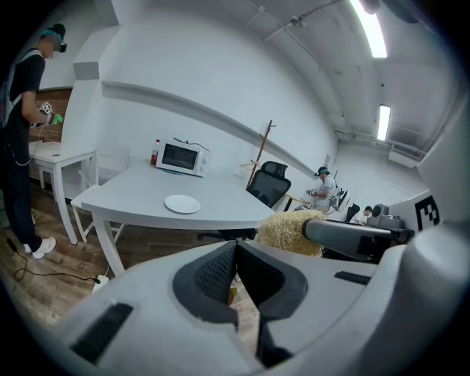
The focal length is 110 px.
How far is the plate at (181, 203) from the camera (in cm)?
45.2
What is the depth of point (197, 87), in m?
0.901
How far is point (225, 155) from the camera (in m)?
1.483
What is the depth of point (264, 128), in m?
1.449
